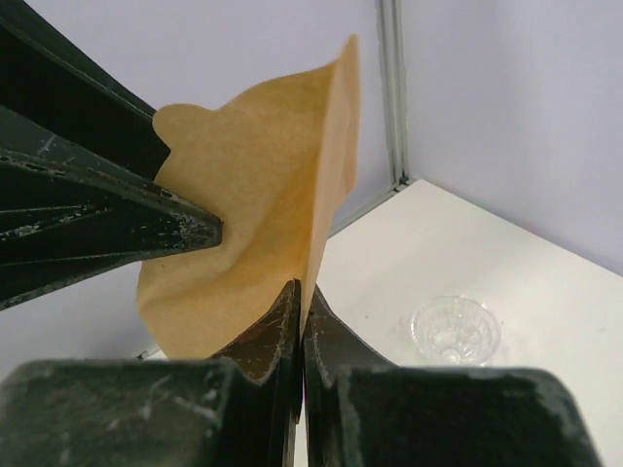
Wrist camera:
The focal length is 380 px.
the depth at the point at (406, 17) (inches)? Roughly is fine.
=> Around 26 in.
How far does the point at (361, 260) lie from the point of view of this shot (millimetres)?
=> About 698 mm from the camera.
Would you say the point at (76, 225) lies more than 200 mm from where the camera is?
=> no
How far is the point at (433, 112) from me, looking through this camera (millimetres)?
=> Somewhere near 716 mm.
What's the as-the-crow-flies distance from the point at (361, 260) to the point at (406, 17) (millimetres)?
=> ~431 mm
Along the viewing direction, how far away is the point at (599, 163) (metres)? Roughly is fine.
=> I'd say 0.52 m.
